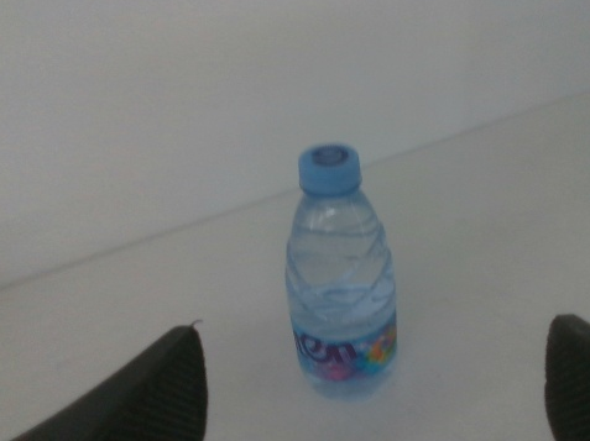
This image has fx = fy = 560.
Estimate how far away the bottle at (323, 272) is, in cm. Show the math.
Physical span ≈ 6.0 cm
Opposite edges: (286, 275), (392, 267)
Apparent span = √((392 - 286)² + (275 - 267)²) = 106 px
Distance = focal length × physical span / apparent span = 560 × 6.0 / 106 = 31.7 cm
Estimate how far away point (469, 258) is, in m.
0.47
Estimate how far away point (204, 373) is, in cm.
12.0
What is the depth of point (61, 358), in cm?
41.1
